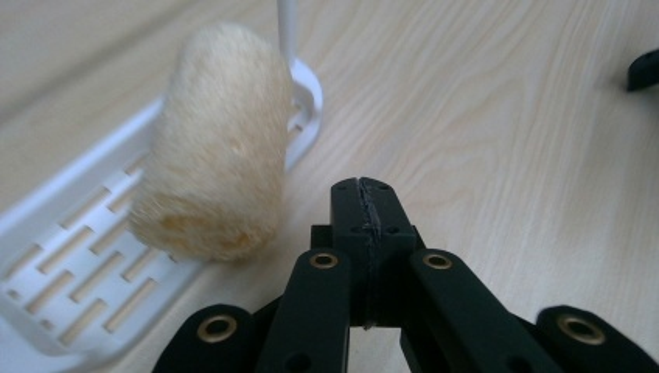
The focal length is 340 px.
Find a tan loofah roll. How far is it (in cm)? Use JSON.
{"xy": [204, 212], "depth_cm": 10.8}
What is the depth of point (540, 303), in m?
0.146
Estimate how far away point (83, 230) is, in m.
0.138
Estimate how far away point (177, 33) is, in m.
0.200
